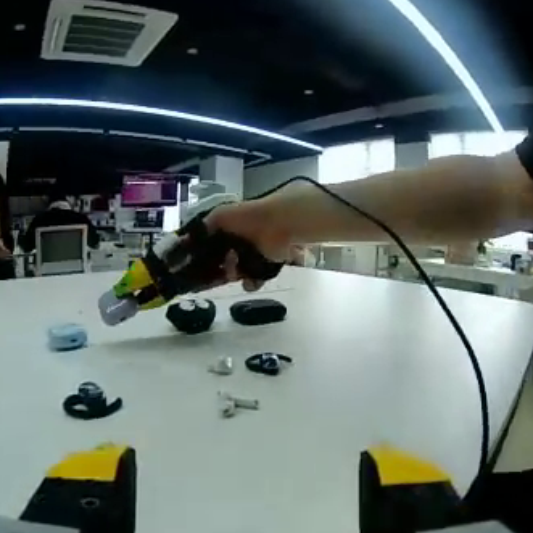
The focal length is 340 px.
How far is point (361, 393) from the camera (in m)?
0.278
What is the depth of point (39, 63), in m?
2.265
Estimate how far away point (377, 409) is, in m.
0.247
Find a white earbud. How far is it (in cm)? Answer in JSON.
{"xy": [239, 404], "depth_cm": 25.7}
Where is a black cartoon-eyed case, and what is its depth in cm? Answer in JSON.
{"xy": [190, 314], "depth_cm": 45.3}
